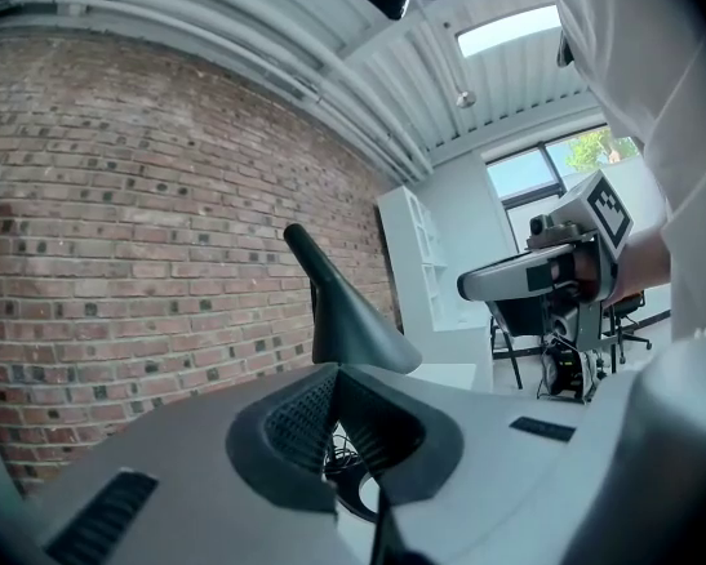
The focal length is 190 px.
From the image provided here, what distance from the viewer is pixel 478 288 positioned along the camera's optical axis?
0.153 metres

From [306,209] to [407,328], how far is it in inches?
45.93

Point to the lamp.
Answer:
(346, 316)

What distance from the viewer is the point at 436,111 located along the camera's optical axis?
5.546 feet

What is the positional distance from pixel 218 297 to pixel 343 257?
76.0 centimetres

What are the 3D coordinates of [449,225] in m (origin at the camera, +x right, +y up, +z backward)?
(1.277, 0.735, -2.390)

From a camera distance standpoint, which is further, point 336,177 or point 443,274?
point 443,274

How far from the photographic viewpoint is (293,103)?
3.500ft

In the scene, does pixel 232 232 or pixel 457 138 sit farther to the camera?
pixel 457 138

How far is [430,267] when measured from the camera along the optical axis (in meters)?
1.592

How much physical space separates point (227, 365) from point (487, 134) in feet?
11.031

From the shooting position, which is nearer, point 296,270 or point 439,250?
point 296,270

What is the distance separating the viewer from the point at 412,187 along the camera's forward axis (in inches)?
103.15

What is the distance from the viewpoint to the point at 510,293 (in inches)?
5.51

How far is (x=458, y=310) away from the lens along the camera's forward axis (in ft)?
7.710

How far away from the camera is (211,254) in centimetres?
58.9

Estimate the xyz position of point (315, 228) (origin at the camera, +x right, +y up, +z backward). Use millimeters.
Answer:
(-205, 297, -1043)

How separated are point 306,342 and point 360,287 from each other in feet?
1.790
